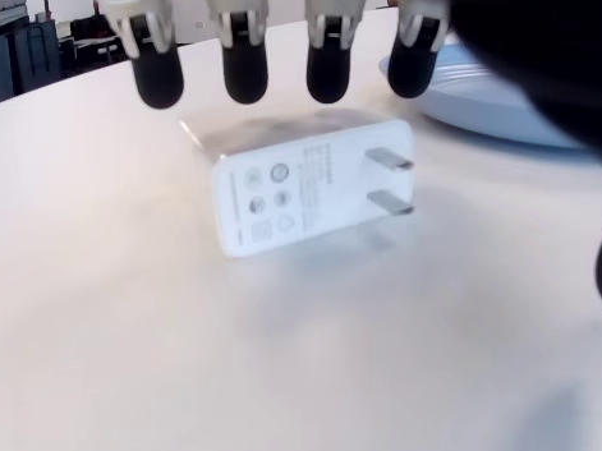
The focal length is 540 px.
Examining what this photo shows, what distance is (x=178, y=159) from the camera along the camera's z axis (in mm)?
249

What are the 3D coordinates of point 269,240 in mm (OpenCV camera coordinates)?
(-10, 5, 163)

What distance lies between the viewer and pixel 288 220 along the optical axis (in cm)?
16.3

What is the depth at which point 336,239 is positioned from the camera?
0.556 ft

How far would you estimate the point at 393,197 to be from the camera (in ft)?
0.571

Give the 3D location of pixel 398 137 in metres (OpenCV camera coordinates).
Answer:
(0.030, -0.028, 0.166)

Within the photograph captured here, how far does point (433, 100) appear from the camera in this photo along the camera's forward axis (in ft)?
0.818

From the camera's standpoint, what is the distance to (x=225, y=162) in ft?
0.482

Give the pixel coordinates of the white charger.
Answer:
(315, 201)

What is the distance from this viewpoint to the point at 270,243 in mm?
163

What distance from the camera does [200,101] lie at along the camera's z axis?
0.344 m
